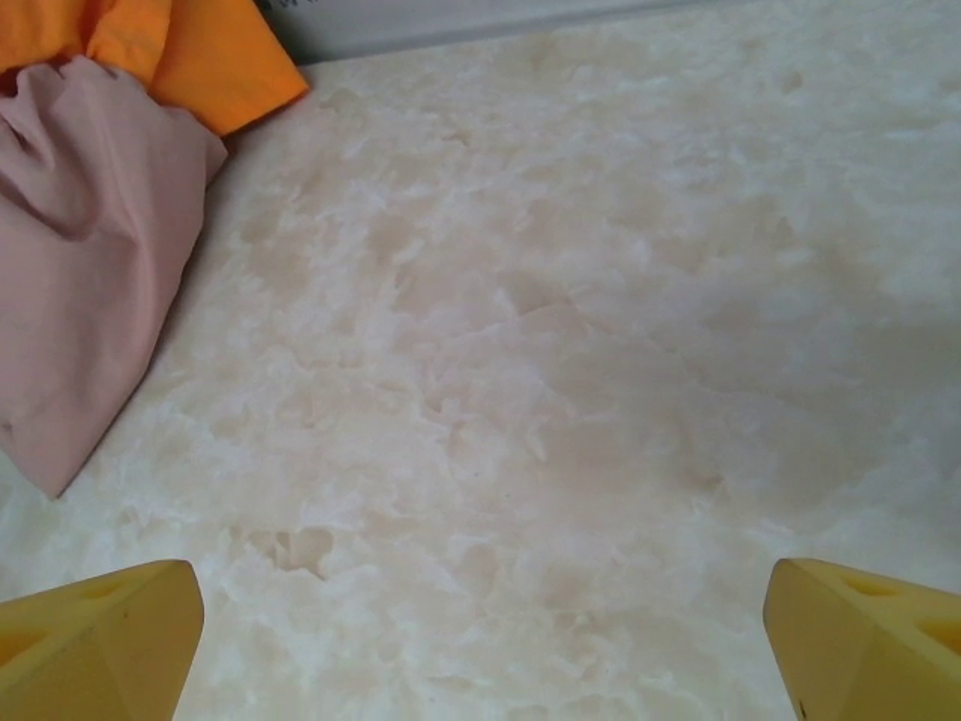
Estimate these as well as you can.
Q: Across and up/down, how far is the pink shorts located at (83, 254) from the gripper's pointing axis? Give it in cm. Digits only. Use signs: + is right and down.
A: [-28.4, 3.7]
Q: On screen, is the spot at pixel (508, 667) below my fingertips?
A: yes
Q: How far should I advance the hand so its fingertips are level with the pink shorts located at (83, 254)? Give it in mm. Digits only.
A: 345
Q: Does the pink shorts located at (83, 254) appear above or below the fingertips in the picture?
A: above
